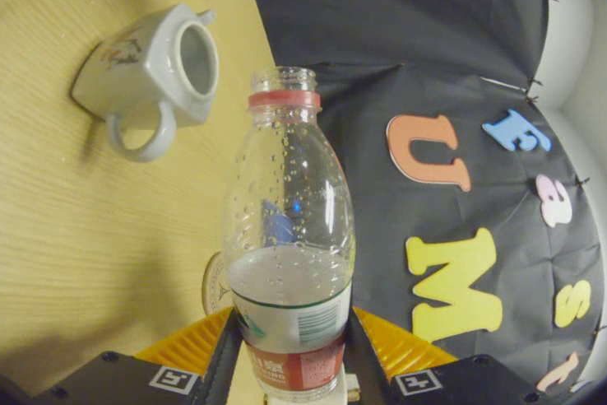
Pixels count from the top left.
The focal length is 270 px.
Width of the bottle please. In millimetres, please. A rough figure will do. Just the number.
55
Camera distance of the bottle (millimetres)? A rough figure will do. Just the number.
103
